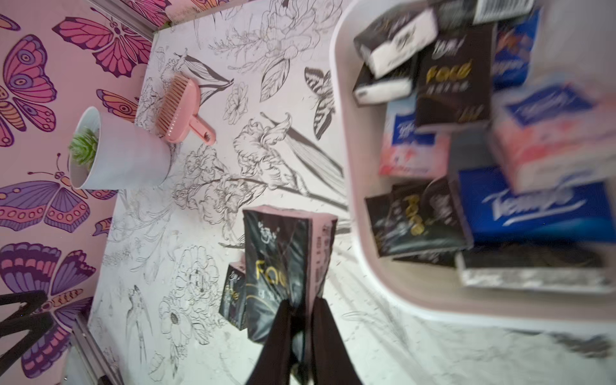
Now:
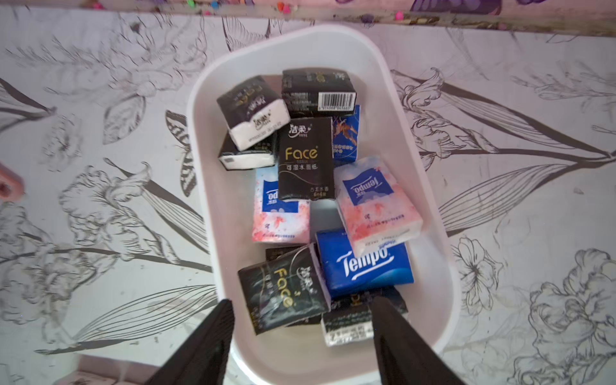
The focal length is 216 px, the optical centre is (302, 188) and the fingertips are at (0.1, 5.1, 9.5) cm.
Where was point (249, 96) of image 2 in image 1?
[390, 20]
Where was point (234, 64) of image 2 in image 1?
[372, 2]
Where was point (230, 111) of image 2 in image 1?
[369, 40]
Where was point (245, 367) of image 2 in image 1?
[372, 277]
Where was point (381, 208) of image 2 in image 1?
[571, 126]
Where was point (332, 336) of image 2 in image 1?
[472, 274]
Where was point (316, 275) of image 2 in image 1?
[454, 208]
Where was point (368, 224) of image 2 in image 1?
[545, 145]
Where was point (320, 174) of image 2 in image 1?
[471, 94]
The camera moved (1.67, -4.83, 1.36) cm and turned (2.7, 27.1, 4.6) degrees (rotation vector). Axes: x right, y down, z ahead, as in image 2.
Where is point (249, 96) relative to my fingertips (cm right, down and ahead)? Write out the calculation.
In image 1: (390, 20)
Lens distortion: small, but non-square pixels can throw off triangulation
Depth ~ 17.7 cm
Right of the camera ~ -4.3 cm
Down from the camera ~ -7.0 cm
Offset = (right, down, depth) - fingertips = (-4.3, -7.0, 17.7) - (0.1, 5.1, 9.5) = (-4.4, -12.1, 8.2) cm
Is that point where the fingertips would close? no
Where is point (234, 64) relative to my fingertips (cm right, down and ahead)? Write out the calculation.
In image 1: (372, 2)
Lens distortion: small, but non-square pixels can throw off triangulation
Depth ~ 18.4 cm
Right of the camera ~ -5.8 cm
Down from the camera ~ -9.8 cm
Offset = (right, down, depth) - fingertips = (-5.8, -9.8, 18.4) - (0.1, 5.1, 9.5) = (-5.9, -14.9, 8.9) cm
Is that point where the fingertips would close? no
